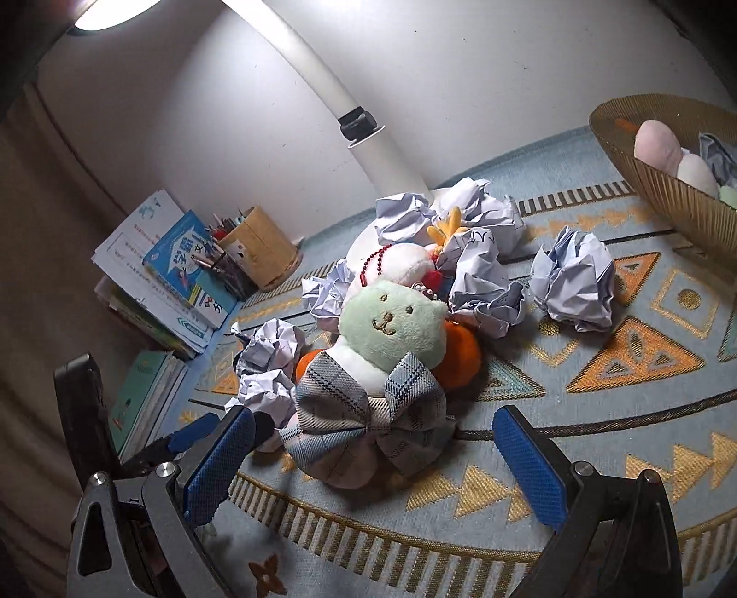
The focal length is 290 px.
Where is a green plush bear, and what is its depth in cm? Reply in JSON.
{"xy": [390, 320], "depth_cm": 12.3}
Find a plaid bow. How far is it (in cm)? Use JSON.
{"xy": [408, 424], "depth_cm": 11.4}
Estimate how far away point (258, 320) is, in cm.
39.8
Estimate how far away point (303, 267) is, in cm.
42.2
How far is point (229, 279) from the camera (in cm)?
48.9
